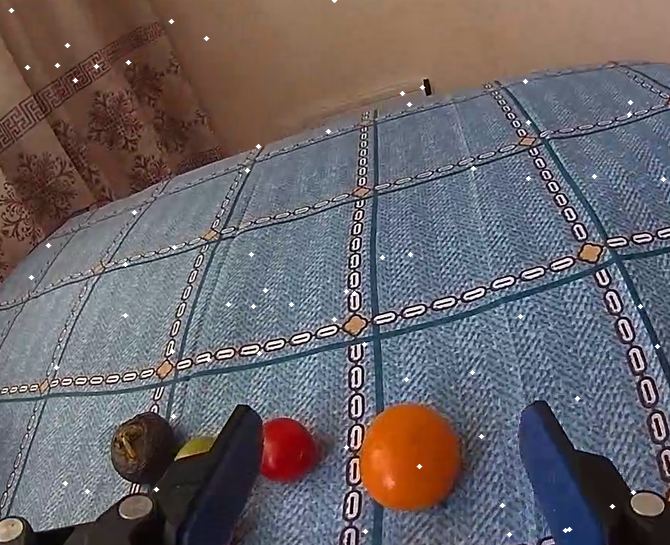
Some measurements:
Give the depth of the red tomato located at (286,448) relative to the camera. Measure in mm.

Its depth is about 190 mm.

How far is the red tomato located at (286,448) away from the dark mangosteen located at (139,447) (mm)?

85 mm or so.

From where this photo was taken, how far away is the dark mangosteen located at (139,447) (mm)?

216 mm.

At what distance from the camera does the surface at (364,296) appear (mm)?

I'd estimate 262 mm.

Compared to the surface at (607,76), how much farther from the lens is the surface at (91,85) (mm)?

Looks like 432 mm.

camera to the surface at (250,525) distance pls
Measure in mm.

Looks like 187 mm.

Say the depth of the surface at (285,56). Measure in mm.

1133 mm.

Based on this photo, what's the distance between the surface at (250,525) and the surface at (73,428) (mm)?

approx 162 mm

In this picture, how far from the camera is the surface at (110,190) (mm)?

That's 849 mm.

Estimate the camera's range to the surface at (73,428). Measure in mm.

I'd say 271 mm.

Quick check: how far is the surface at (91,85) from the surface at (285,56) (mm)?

It comes to 526 mm.

